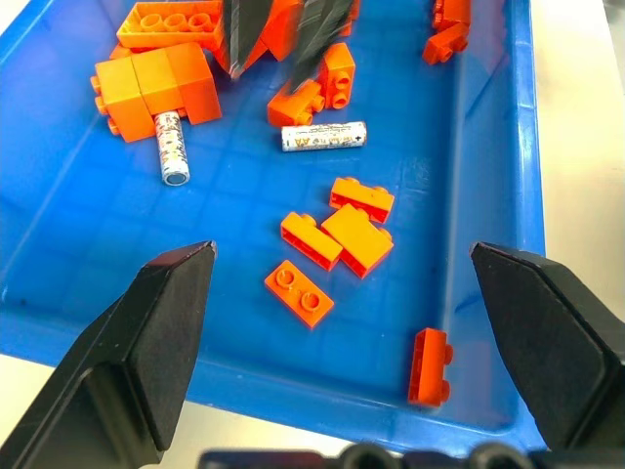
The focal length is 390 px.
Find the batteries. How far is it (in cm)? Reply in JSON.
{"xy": [324, 137], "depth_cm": 20.4}
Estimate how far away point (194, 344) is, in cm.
8.6
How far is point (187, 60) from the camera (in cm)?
19.6
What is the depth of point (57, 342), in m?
0.115
